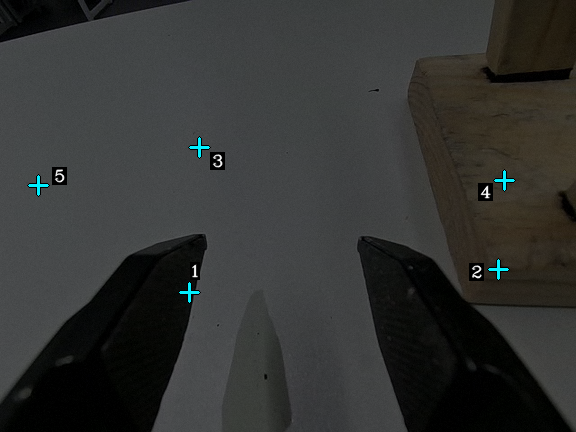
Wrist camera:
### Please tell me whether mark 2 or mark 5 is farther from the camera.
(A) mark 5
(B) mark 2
A

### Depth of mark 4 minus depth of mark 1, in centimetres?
2.0 cm

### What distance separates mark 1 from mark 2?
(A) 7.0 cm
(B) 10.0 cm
B

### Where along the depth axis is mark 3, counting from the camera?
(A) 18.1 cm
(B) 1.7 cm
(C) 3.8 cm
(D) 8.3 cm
A

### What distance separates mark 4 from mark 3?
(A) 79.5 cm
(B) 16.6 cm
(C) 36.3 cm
B

